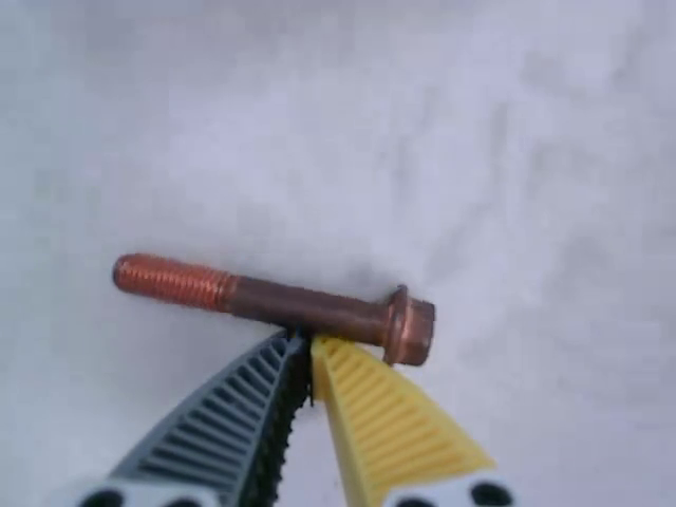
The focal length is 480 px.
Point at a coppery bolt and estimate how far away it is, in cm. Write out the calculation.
Position in the image: (276, 301)
Endpoints: (134, 253), (433, 335)
Apparent size = √((433 − 134)² + (335 − 253)²) = 310 px
Actual size ≈ 7.5 cm
Distance = focal length × actual size / apparent size = 480 × 7.5 / 310 = 11.6 cm
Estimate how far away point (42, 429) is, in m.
0.14
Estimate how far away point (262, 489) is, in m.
0.08
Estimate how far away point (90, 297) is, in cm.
12.2
